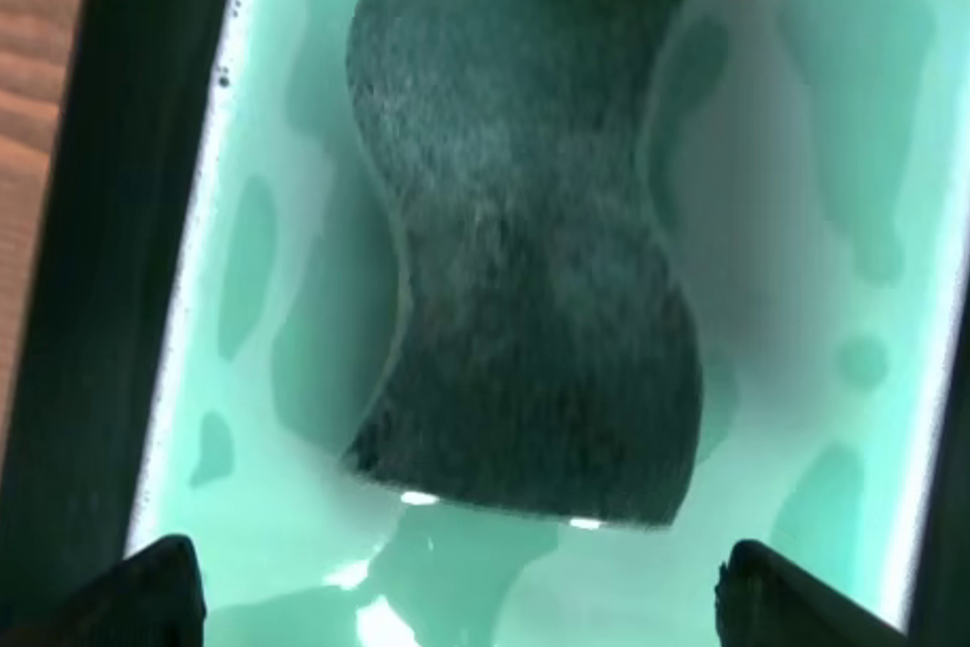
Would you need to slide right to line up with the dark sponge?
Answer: yes
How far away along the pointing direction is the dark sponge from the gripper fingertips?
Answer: 3 centimetres from the fingertips.
